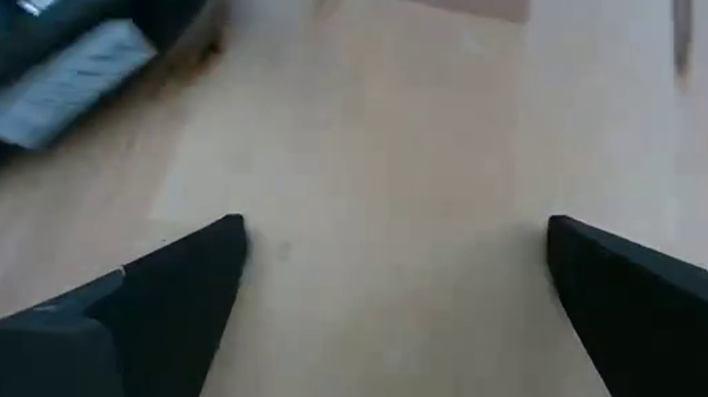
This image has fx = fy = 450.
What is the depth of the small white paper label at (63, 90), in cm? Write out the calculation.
Actual span ≈ 1.6 cm
Edge pixels: (44, 62), (81, 115)
Span in pixels = √((81 - 44)² + (115 - 62)²) = 65 px
Depth = focal length · actual span / span in pixels = 450 · 1.6 / 65 = 11.1 cm
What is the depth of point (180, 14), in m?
0.120
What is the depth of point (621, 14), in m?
0.140
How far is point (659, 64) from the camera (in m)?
0.131
